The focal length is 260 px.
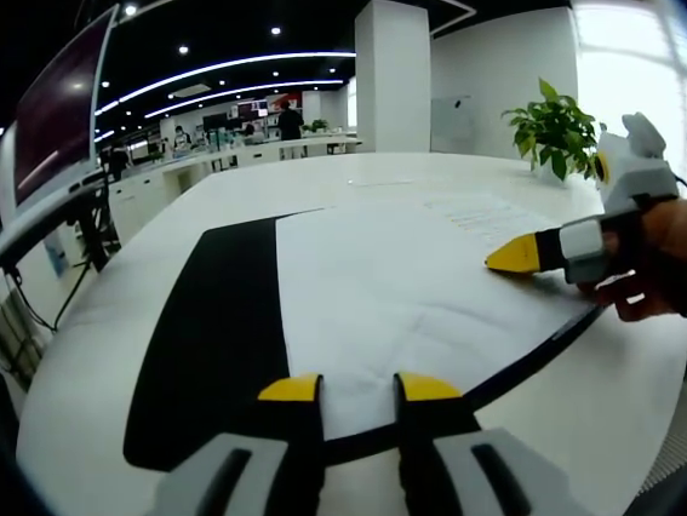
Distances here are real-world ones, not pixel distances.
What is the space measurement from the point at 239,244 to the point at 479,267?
255 mm

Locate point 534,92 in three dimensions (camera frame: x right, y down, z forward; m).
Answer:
(1.961, -1.756, 1.667)

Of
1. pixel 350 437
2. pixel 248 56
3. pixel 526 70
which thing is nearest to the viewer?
pixel 350 437

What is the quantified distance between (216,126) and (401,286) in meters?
5.608

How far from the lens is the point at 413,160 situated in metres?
0.843

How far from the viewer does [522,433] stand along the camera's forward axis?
0.256ft

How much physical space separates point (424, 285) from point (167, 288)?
23.6cm

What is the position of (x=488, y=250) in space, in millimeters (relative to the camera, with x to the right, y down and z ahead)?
(140, -8, 218)

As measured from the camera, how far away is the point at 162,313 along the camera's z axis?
0.175 metres

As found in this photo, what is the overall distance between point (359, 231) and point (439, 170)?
1.670 feet

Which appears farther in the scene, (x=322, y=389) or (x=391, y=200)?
(x=391, y=200)

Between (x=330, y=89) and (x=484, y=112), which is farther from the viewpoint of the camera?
(x=330, y=89)

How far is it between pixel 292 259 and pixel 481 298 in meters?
0.168

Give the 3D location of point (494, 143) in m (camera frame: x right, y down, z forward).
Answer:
(1.767, -1.369, 2.411)

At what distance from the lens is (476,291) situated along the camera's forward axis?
6.61 inches

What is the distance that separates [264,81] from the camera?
5241 mm

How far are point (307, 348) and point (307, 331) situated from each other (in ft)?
0.046

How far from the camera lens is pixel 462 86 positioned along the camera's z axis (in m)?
2.637

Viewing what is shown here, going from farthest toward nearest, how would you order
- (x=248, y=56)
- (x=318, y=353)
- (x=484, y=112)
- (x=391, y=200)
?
1. (x=248, y=56)
2. (x=484, y=112)
3. (x=391, y=200)
4. (x=318, y=353)

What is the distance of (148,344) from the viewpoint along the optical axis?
0.469 feet

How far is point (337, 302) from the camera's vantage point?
178mm

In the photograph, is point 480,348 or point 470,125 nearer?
point 480,348

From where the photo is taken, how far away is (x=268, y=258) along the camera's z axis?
246mm
